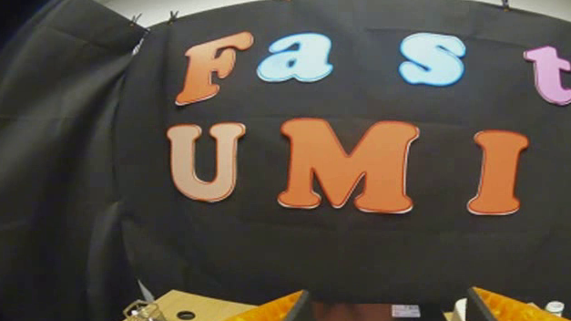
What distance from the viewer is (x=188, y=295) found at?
90.5 cm

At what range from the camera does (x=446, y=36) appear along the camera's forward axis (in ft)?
2.16

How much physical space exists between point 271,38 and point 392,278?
828 millimetres

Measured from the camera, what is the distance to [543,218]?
539 mm

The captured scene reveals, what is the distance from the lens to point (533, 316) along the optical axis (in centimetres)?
7.0

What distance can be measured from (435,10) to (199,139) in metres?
0.79

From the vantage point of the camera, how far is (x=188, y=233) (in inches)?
35.09

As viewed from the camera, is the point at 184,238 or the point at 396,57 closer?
the point at 396,57

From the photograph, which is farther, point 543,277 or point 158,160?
point 158,160

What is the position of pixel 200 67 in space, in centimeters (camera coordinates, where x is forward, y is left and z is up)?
(89.2, 29.3, 33.7)

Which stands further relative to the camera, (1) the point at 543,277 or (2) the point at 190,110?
(2) the point at 190,110

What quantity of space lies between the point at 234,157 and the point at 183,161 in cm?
18.6

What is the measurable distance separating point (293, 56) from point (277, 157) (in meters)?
0.32

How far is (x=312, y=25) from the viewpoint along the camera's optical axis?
77.4cm

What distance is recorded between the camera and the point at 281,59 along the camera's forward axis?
0.80m

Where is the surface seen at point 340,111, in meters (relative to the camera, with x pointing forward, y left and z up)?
(0.732, -0.131, 0.141)

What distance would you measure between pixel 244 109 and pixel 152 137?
1.201 ft

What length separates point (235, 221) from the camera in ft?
2.69

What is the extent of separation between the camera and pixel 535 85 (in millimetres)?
572

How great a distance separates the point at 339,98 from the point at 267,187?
0.32 m

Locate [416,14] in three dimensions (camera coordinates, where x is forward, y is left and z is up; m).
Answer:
(0.683, -0.317, 0.483)
